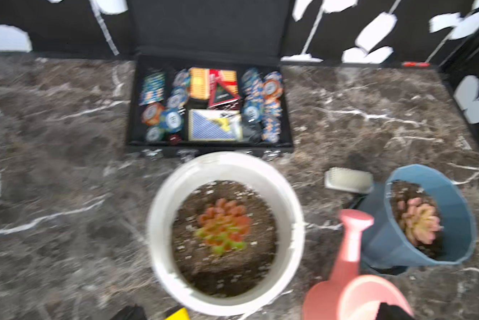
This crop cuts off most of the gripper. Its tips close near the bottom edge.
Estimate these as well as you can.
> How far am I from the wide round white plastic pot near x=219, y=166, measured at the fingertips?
22.1 cm
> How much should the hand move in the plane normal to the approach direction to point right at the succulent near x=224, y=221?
left 4.2 cm, then down 8.4 cm
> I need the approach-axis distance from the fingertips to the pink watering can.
12.0 cm
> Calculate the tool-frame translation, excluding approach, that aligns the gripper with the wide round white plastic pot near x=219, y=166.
left 5.0 cm, then down 3.4 cm
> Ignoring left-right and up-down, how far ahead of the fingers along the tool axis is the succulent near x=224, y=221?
17.2 cm
